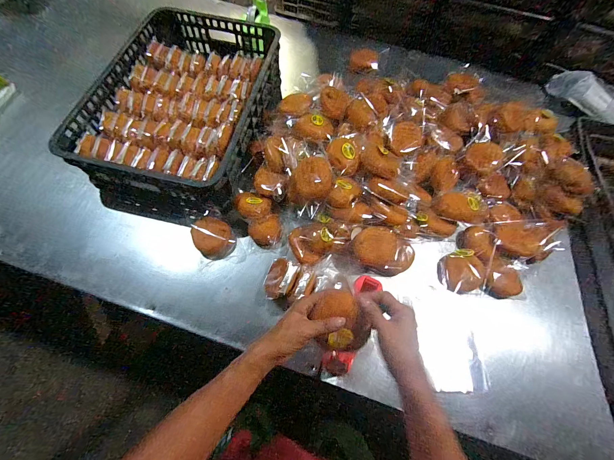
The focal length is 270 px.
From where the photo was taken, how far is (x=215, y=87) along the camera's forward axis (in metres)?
0.813

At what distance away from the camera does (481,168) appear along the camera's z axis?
0.767m

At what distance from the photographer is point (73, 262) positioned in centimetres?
68.6

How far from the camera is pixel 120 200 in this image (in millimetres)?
725

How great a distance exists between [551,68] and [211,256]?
4.671 feet

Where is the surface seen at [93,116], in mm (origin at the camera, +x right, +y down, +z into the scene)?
(-574, -306, 724)

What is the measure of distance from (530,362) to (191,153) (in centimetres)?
94.5

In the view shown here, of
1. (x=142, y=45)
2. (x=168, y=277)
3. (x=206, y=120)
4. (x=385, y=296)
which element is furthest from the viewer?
(x=142, y=45)

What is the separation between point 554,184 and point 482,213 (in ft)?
0.685

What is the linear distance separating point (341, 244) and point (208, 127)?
0.481 meters

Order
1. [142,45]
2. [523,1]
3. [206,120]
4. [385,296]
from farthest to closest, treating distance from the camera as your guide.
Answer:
[523,1] > [142,45] > [206,120] > [385,296]

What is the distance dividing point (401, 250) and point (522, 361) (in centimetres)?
35.8

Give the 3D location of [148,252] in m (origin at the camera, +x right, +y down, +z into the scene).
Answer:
(-0.416, 0.058, 0.708)

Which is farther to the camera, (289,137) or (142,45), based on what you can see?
(142,45)

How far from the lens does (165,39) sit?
86.7 centimetres

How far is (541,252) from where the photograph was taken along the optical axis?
689 millimetres

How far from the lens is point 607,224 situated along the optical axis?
2.310 ft

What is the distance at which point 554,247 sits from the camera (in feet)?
2.327

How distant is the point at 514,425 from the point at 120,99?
125.5 cm

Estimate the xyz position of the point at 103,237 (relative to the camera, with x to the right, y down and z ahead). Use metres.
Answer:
(-0.544, 0.019, 0.723)

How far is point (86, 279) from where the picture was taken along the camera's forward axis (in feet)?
2.176

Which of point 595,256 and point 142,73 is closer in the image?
point 595,256

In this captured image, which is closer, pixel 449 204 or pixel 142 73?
pixel 449 204
